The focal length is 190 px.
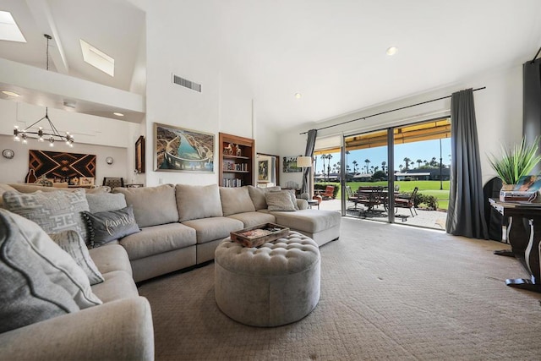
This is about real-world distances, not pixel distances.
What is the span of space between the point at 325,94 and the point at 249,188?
280 centimetres

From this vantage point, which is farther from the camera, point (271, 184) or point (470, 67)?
point (271, 184)

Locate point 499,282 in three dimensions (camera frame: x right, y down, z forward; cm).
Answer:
(220, 99, 185)

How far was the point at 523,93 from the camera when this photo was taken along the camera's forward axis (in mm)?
2789

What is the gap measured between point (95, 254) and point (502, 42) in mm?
5314

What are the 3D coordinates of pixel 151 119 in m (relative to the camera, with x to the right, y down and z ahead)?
(-2.04, -1.04, 3.29)

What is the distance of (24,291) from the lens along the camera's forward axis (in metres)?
0.55

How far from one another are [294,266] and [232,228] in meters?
1.26

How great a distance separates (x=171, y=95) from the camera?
352cm

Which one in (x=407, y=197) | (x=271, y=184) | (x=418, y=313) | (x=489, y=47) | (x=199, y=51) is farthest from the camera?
(x=271, y=184)

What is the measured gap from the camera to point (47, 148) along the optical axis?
511 cm

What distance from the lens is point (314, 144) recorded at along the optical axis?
18.7 ft

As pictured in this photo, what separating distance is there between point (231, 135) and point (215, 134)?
464 mm

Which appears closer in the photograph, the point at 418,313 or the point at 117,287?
the point at 117,287

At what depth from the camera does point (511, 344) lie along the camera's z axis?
3.89 ft

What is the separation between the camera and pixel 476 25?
2.53 m

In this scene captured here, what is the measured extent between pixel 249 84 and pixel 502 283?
511 centimetres

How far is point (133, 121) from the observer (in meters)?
3.75

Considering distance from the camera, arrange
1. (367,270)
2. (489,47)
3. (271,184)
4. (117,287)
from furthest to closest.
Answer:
(271,184), (489,47), (367,270), (117,287)

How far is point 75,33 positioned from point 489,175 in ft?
25.4

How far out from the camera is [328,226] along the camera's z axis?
2.83 metres

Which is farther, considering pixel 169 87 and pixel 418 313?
pixel 169 87

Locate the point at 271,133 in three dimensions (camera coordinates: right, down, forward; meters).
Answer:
(0.04, -1.61, 6.52)
